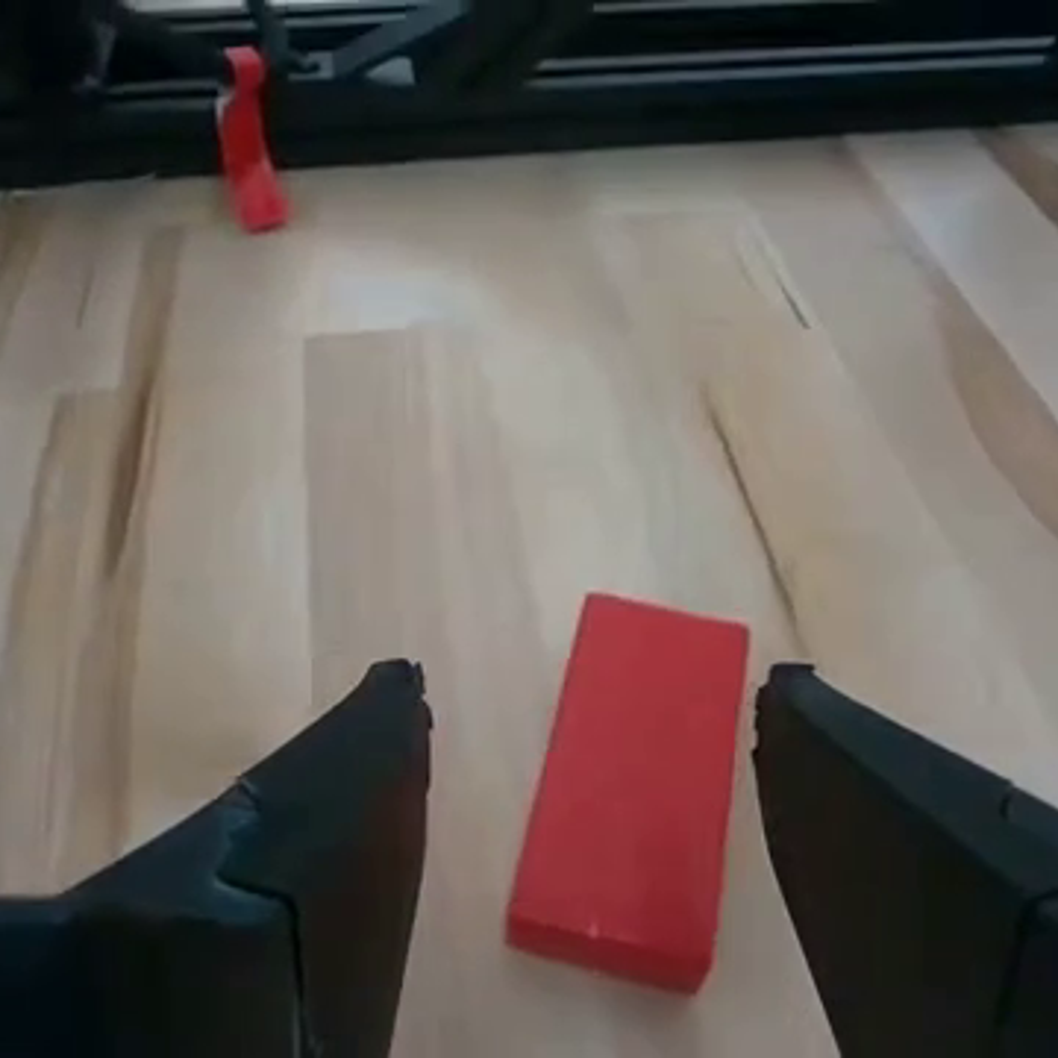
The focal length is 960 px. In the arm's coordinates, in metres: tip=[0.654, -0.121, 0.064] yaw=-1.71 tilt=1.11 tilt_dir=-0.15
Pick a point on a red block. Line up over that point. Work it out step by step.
Red block: pixel (612, 912)
Going straight down, the gripper lands at: (568, 879)
Gap right in the image ≈ 0.007 m
Gap up in the image ≈ -0.004 m
Image right, in the arm's axes = (cos(yaw), sin(yaw)) = (cos(-1.71), sin(-1.71)) = (-0.139, -0.990)
Image up, in the arm's axes = (-sin(yaw), cos(yaw)) = (0.990, -0.139)
Move = gap right × image right + gap up × image up = 0.007 × (-0.139, -0.990) + (-0.004) × (0.990, -0.139) = (-0.005, -0.006) m
New position = tip + move = (0.654, -0.121) + (-0.005, -0.006) = (0.649, -0.127) m
Length of the move = √((-0.005)² + (-0.006)²) = 0.008 m
Lined up before moving (within 0.02 m)? 0.008 < 0.02, so yes
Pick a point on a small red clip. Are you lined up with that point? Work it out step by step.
Small red clip: pixel (260, 201)
Going straight down, the gripper lands at: (568, 879)
Gap right in the image ≈ -0.080 m
Gap up in the image ≈ 0.195 m
Image right, in the arm's axes = (cos(yaw), sin(yaw)) = (cos(-1.71), sin(-1.71)) = (-0.139, -0.990)
Image up, in the arm's axes = (-sin(yaw), cos(yaw)) = (0.990, -0.139)
Move = gap right × image right + gap up × image up = -0.080 × (-0.139, -0.990) + 0.195 × (0.990, -0.139) = (0.204, 0.052) m
New position = tip + move = (0.654, -0.121) + (0.204, 0.052) = (0.858, -0.069) m
Length of the move = √(0.204² + 0.052²) = 0.211 m
Lined up (within 0.02 m)? 0.211 ≥ 0.02, so no
